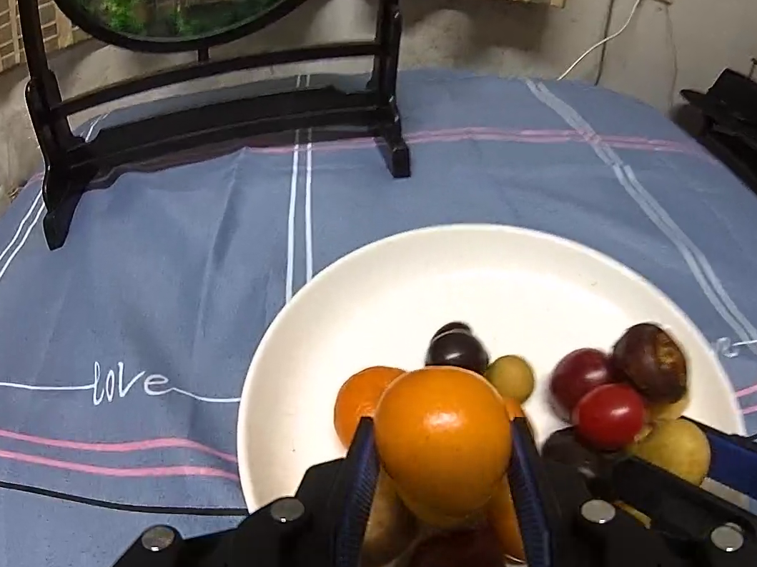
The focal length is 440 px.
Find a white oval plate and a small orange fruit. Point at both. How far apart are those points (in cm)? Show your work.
White oval plate: pixel (537, 296), depth ≈ 27.0 cm
Small orange fruit: pixel (362, 390), depth ≈ 17.8 cm
Gap across the image ≈ 10.2 cm
Depth gap = 27.0 - 17.8 = 9.2 cm
Distance = √(gap across the image² + depth gap²) = √(10.2² + 9.2²) = 13.7 cm
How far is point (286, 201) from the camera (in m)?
0.335
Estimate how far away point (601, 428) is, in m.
0.173
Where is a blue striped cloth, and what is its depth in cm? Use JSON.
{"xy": [88, 367], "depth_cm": 20.5}
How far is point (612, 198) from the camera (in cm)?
36.7
